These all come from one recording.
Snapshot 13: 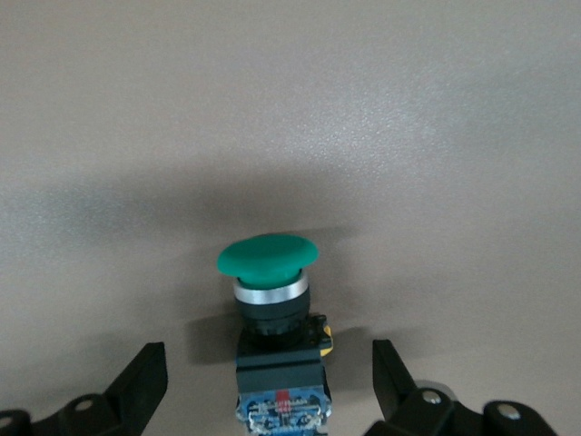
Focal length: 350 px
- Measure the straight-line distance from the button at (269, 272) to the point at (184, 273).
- Around 4.6 centimeters
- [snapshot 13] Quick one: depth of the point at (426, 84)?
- Around 14.4 centimeters
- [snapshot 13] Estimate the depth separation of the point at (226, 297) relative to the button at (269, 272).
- Around 2.6 centimeters
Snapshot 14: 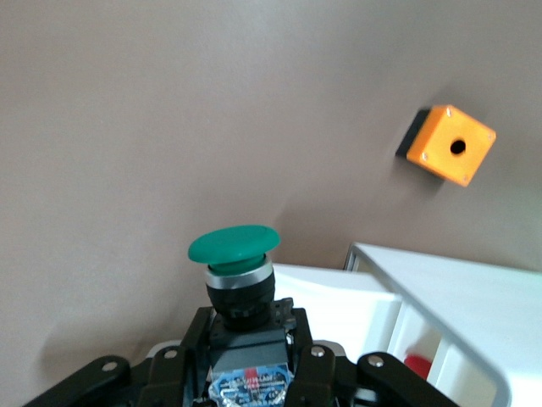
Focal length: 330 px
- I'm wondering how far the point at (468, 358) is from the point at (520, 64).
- Around 41.5 centimeters
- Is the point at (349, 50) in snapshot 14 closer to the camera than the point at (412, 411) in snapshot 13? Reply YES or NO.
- NO
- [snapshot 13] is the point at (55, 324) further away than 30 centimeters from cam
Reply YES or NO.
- NO
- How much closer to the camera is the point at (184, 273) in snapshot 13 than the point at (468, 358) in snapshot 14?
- 9.4 centimeters
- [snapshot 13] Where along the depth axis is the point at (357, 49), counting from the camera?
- Around 14.1 centimeters
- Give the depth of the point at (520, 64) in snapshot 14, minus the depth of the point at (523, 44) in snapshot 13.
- 30.4 centimeters
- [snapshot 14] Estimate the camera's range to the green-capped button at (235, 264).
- Around 13.3 centimeters
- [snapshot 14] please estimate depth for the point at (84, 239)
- Around 43.5 centimeters
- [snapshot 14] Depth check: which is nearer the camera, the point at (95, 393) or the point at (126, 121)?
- The point at (95, 393)
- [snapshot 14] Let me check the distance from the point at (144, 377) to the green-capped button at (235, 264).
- Around 5.0 centimeters
